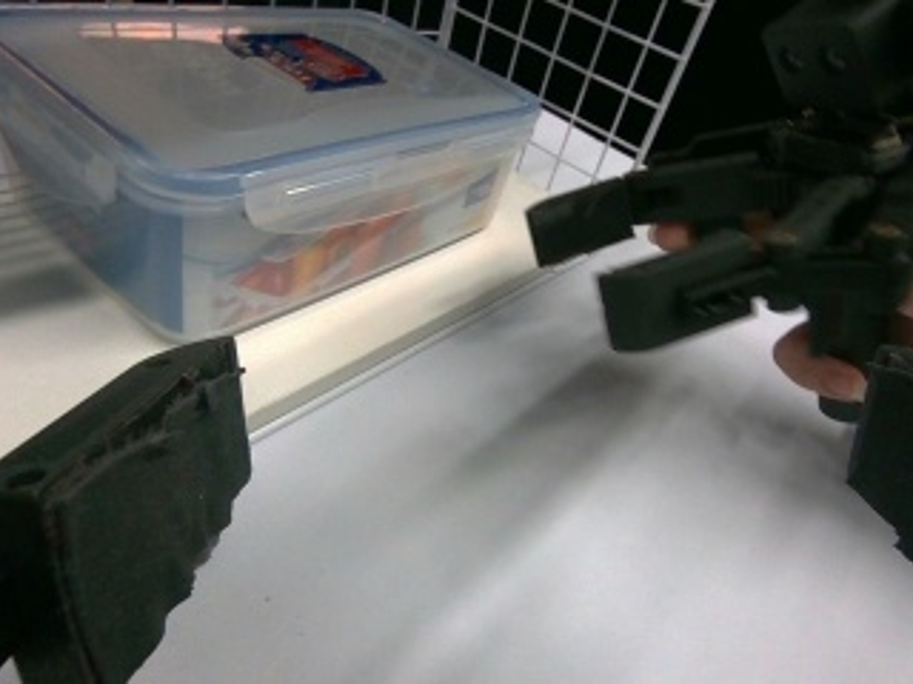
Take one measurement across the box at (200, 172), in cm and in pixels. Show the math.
Real size ≈ 19.0 cm
Opposite edges: (25, 170), (504, 176)
Size in the image = √((504 - 25)² + (176 - 170)²) = 479 px
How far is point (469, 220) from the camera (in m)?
0.307
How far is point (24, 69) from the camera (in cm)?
19.1
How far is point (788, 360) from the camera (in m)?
0.243
